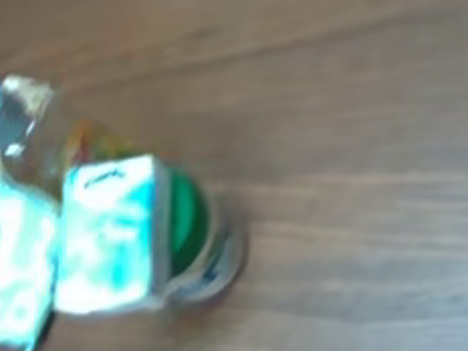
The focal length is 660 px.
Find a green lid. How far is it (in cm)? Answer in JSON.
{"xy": [192, 222], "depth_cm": 34.6}
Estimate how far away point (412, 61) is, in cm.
43.3
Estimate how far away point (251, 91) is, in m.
0.461
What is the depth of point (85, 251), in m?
0.324
